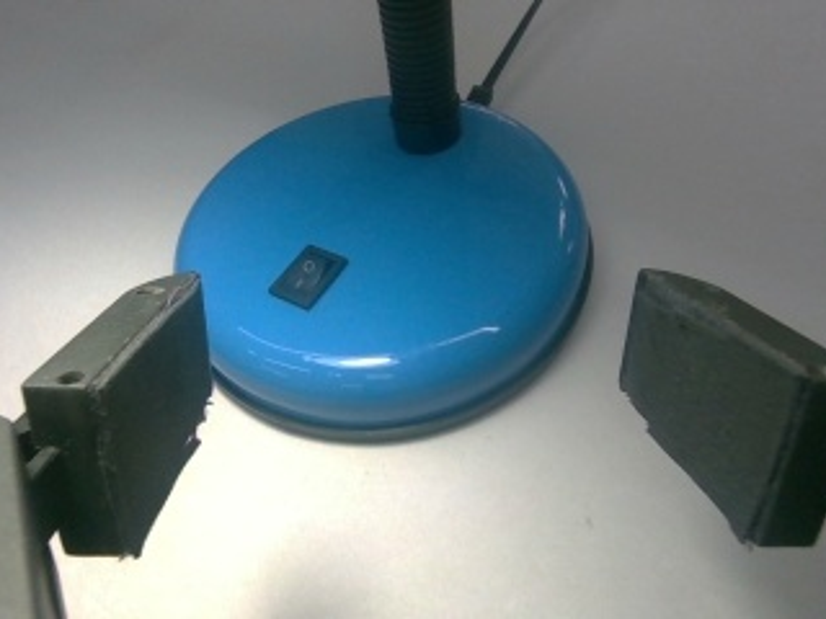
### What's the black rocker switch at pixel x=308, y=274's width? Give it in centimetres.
~2.1 cm

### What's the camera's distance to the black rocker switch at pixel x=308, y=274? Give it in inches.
~6.6 in

